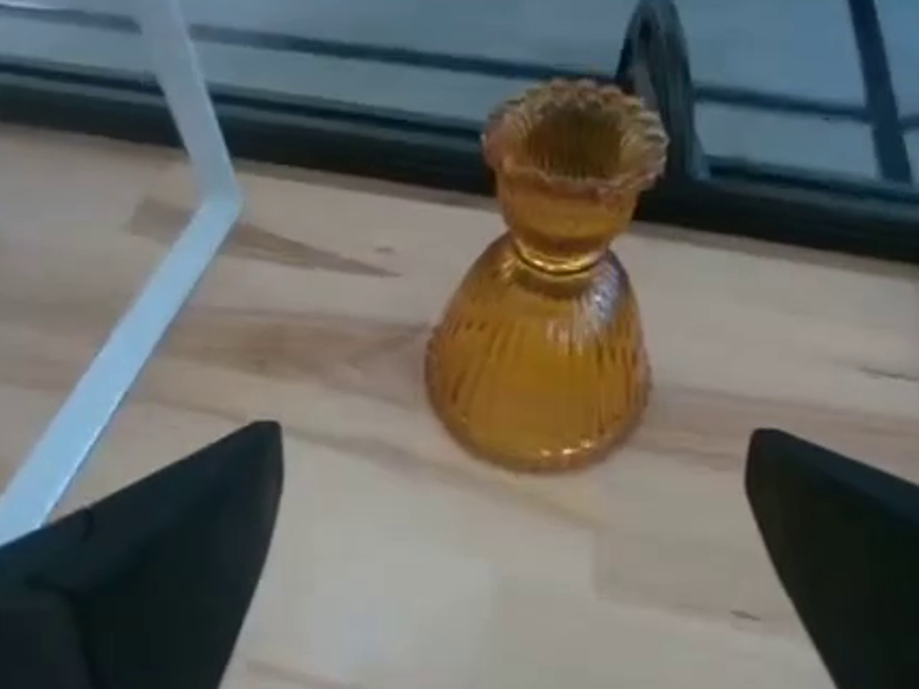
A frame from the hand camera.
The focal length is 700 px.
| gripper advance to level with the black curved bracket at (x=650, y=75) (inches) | 6.9 |
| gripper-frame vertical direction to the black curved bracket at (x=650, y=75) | up |
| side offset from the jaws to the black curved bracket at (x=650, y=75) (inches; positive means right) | 2.4 |
